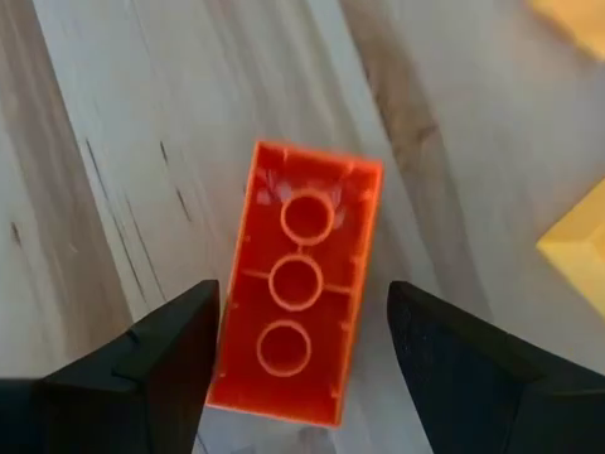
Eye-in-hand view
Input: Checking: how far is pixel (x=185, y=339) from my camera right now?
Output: 7.3 centimeters.
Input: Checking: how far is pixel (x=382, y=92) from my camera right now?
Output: 12.5 centimeters.
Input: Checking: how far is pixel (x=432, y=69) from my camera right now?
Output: 12.7 centimeters.
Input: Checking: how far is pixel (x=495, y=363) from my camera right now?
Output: 6.9 centimeters.
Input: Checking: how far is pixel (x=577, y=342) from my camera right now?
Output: 12.8 centimeters.
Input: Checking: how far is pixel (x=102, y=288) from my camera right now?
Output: 11.5 centimeters.
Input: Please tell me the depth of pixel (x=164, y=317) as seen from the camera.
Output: 7.9 centimeters.
